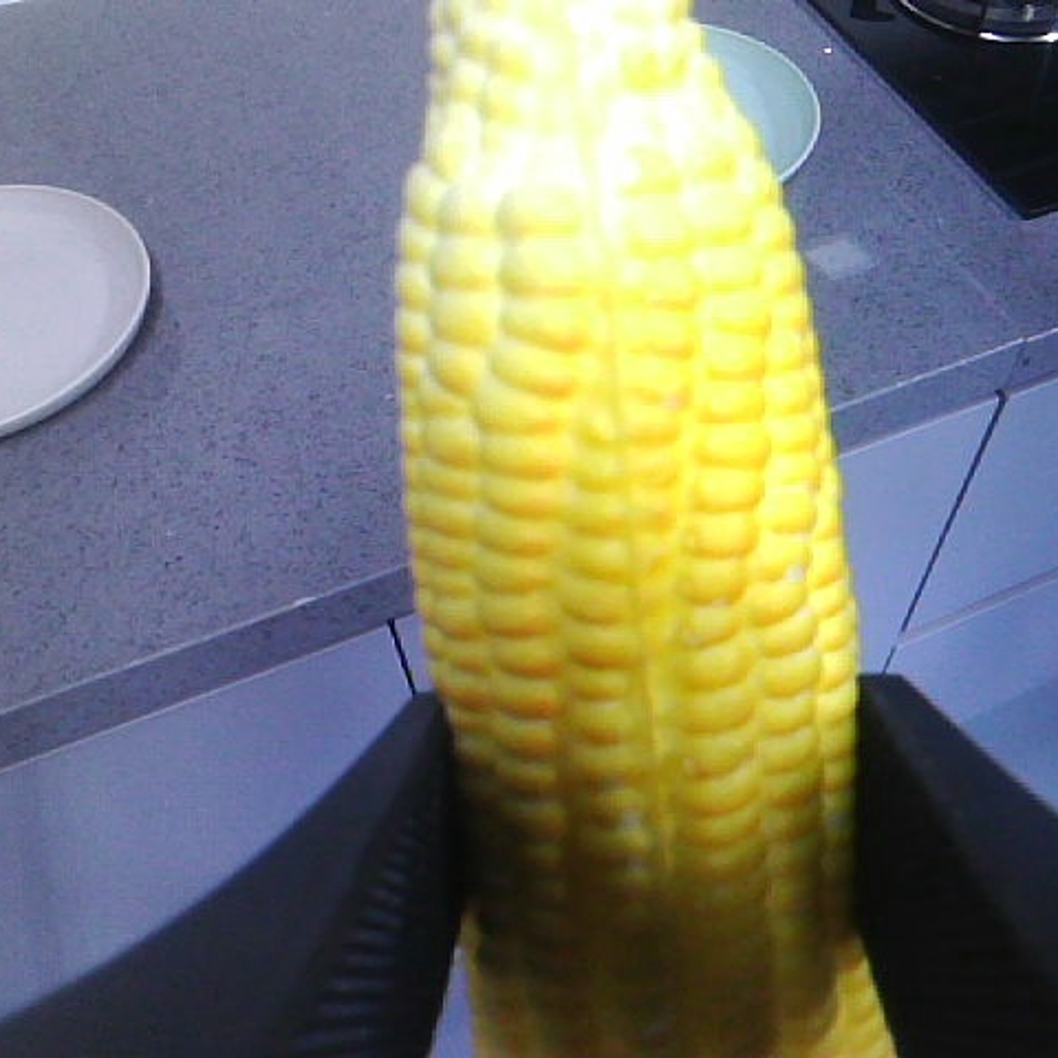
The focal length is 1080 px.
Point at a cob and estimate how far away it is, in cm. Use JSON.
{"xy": [635, 605], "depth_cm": 9.2}
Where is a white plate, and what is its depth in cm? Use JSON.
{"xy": [56, 258], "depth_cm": 60.4}
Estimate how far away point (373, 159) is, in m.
0.67
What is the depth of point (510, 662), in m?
0.10
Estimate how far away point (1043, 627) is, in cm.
103.3
